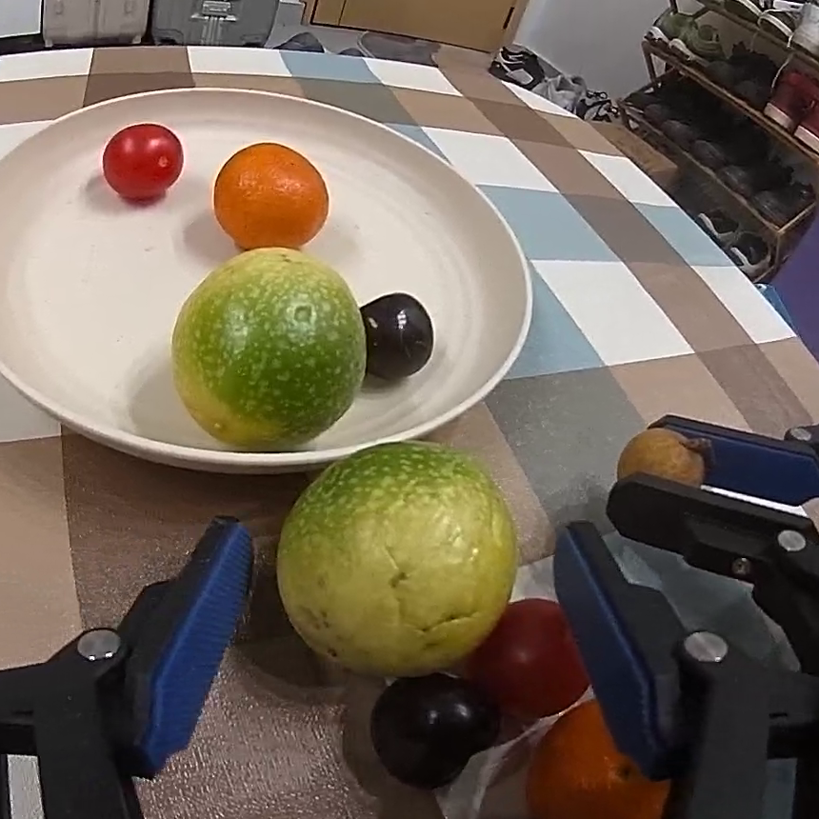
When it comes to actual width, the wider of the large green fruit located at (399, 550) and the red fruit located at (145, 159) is the large green fruit.
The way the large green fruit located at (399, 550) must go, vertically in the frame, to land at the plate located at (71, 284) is up.
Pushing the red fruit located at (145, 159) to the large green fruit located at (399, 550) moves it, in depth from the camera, closer
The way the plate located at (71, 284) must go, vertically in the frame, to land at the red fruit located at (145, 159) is up.
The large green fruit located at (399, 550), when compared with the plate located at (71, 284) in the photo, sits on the right.
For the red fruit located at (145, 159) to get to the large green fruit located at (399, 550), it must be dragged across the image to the right.
